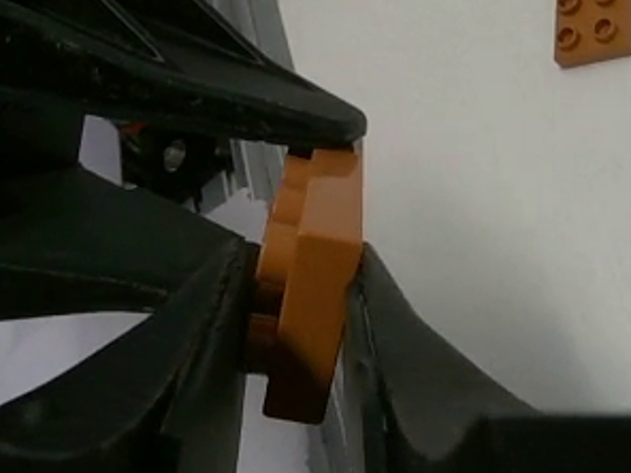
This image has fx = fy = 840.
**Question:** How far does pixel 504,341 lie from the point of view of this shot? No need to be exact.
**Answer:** 34cm.

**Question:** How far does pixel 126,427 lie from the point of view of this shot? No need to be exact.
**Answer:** 7cm.

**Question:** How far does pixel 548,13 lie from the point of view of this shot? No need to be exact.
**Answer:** 35cm.

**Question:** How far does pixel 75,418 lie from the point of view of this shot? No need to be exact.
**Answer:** 7cm.

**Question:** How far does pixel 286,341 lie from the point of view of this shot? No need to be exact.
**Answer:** 13cm.

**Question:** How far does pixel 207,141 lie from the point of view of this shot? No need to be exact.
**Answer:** 49cm.

